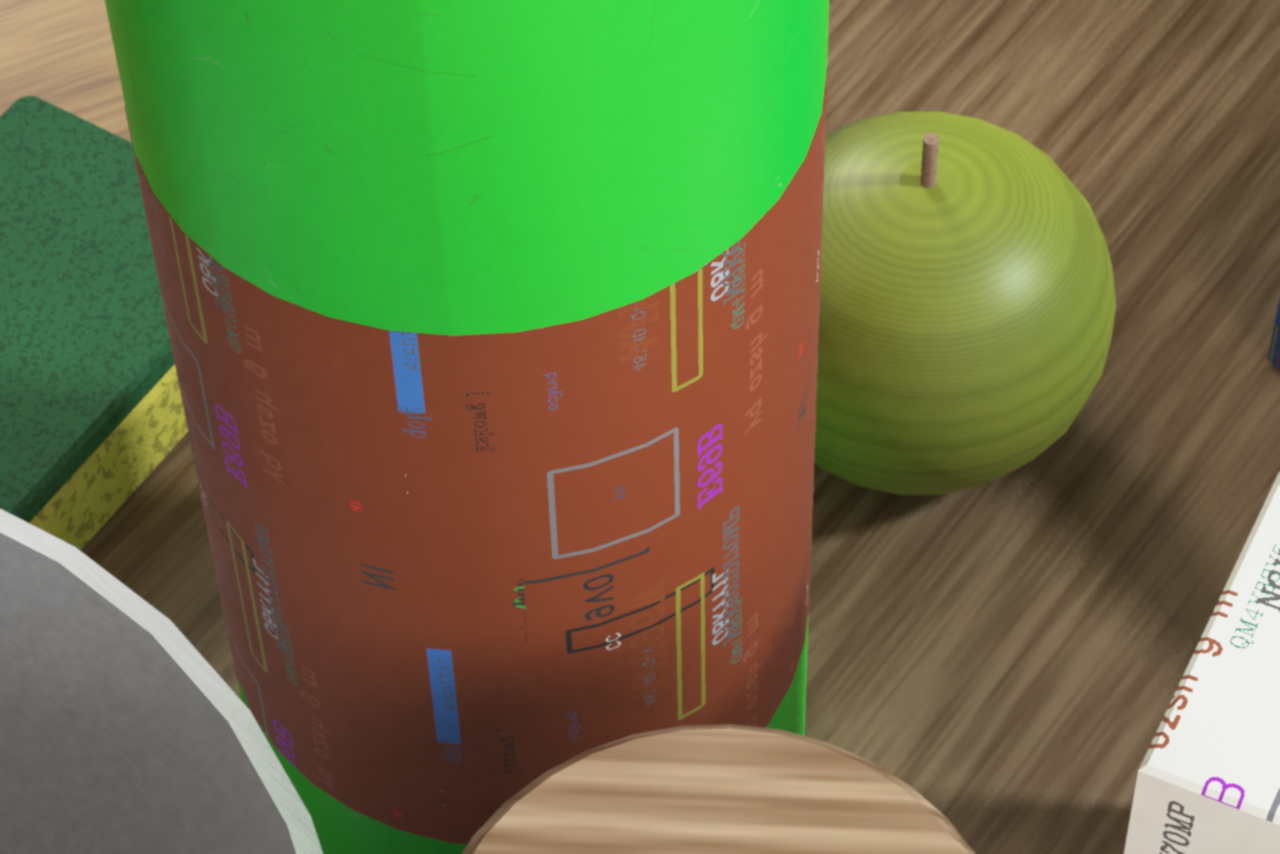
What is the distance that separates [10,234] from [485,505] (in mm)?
186

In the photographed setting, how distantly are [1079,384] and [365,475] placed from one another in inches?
6.46

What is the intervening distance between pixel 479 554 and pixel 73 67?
24.5 centimetres

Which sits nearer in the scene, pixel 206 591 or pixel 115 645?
pixel 115 645

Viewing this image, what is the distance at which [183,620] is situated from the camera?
0.575 m

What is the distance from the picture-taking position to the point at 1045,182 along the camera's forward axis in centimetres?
56.0

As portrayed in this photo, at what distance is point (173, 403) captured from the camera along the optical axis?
588 millimetres

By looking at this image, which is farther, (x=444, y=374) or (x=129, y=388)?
(x=129, y=388)

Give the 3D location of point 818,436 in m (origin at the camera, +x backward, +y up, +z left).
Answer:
(-0.561, -0.002, -0.029)

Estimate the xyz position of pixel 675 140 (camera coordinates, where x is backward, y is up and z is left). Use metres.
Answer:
(-0.395, 0.033, -0.004)

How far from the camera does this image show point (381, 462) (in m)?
0.432

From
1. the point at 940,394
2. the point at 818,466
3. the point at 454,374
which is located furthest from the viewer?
the point at 818,466

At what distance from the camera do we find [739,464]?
45.3cm

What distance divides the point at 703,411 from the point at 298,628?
0.072 metres

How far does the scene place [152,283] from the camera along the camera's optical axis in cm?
58.8

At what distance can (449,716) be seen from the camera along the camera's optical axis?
1.558 ft

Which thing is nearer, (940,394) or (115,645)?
(115,645)

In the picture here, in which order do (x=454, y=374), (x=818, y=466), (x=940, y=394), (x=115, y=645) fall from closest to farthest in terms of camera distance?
1. (x=454, y=374)
2. (x=115, y=645)
3. (x=940, y=394)
4. (x=818, y=466)

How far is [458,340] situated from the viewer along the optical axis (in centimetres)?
41.1

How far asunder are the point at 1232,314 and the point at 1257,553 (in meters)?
0.180

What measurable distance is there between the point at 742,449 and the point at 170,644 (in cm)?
7.8

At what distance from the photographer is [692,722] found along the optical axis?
491 millimetres

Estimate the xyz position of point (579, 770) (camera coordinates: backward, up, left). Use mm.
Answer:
(-439, -43, 8)
